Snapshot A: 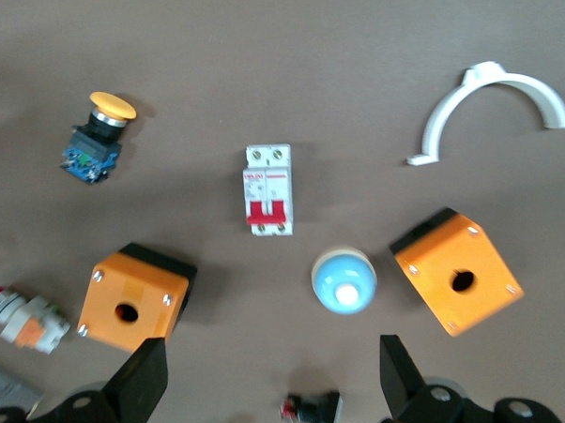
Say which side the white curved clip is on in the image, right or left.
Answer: right
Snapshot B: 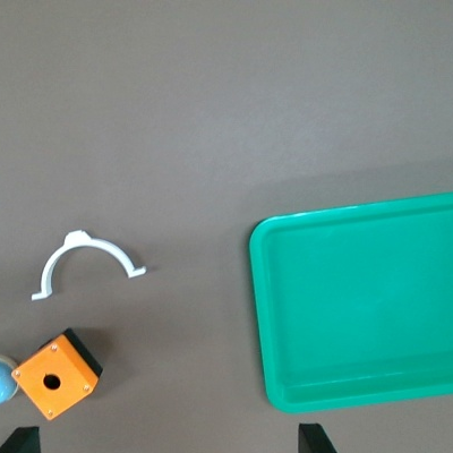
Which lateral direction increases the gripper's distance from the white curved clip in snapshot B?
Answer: right
